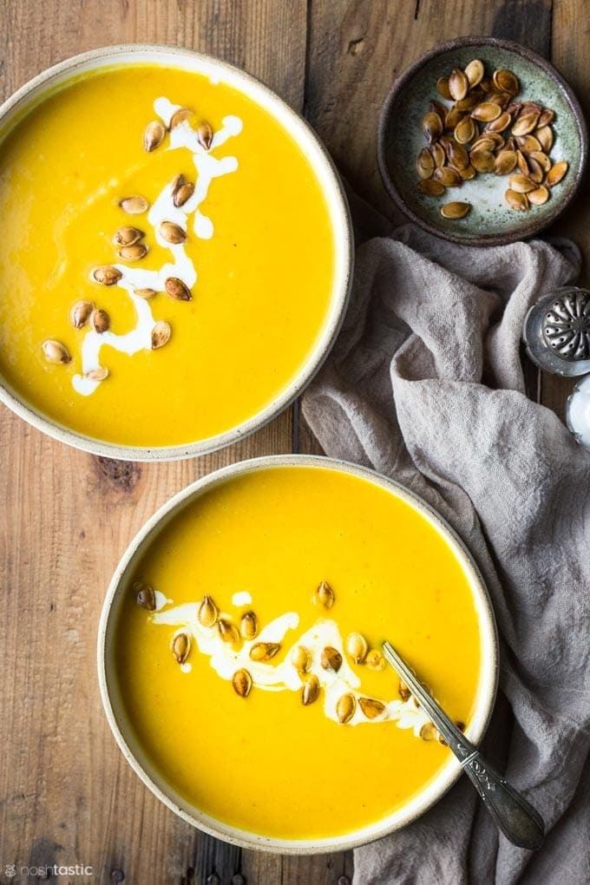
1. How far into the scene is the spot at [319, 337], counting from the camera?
Around 55 cm.
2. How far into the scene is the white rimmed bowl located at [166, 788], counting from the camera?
Around 57 cm.
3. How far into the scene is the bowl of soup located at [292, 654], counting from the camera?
Around 57 cm.
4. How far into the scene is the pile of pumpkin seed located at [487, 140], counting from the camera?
Around 60 cm.
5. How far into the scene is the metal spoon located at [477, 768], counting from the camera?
Around 54 cm.
